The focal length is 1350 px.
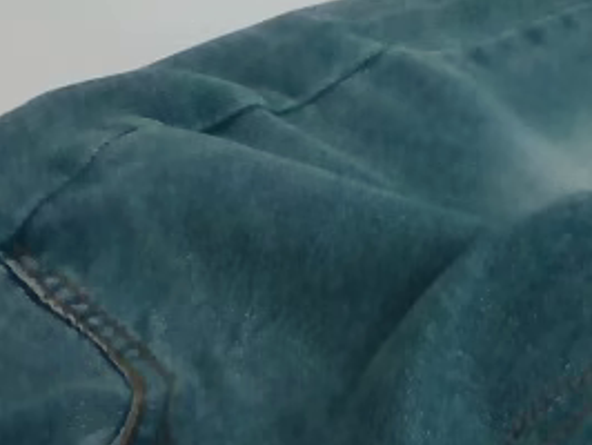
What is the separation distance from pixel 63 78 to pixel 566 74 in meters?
0.17

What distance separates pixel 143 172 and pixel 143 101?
0.111ft

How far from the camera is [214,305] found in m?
0.33

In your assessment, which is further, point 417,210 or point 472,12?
point 472,12

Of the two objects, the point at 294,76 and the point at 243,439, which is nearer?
the point at 243,439

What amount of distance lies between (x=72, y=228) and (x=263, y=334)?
2.29 inches

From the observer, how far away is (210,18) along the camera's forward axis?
47.3 centimetres

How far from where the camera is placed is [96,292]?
1.086 feet

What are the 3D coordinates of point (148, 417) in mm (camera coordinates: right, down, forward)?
(-33, 44, 302)

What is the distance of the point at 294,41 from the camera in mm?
439

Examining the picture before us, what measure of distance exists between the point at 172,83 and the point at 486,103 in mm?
99

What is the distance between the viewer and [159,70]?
404mm

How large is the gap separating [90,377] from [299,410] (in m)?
0.05

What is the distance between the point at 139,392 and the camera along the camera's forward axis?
0.31 metres

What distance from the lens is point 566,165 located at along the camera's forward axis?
0.42 meters

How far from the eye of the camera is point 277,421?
309mm

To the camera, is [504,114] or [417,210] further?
[504,114]

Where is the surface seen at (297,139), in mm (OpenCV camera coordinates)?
(0, -24, 398)

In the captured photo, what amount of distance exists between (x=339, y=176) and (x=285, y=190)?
14mm

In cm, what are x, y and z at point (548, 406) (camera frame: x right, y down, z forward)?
(5.5, 4.0, 30.0)

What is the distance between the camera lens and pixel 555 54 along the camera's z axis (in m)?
0.48
